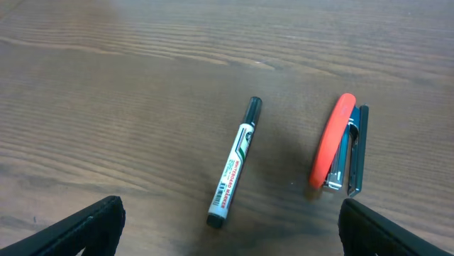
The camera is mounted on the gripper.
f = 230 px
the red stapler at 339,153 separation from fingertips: 0.151 m.
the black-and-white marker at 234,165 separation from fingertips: 0.114 m.
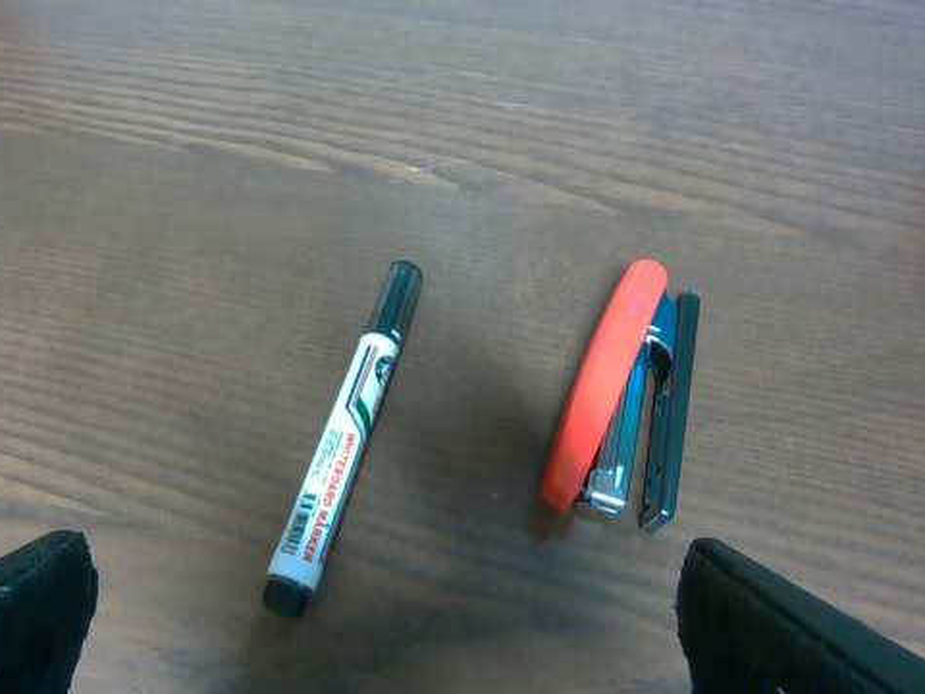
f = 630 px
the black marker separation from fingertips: 0.114 m.
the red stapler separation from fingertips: 0.147 m.
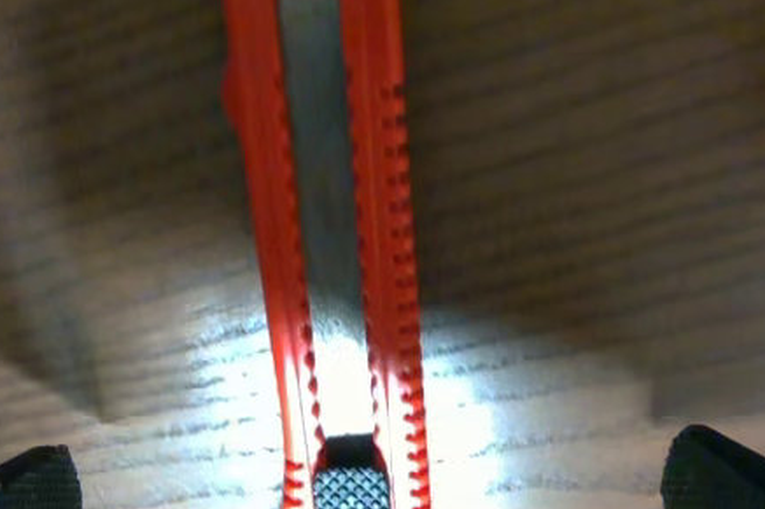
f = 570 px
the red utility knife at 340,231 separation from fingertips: 0.043 m.
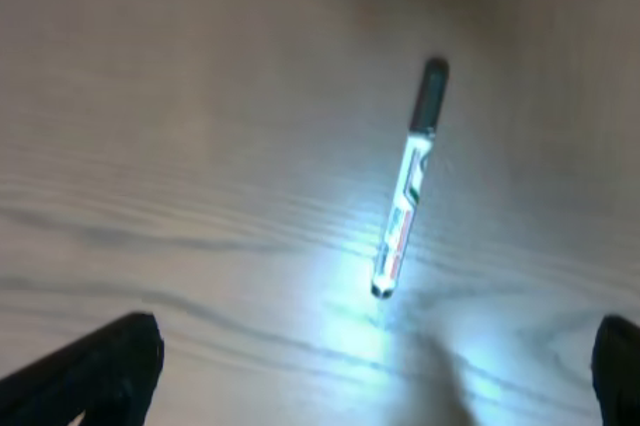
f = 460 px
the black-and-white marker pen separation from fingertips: 0.163 m.
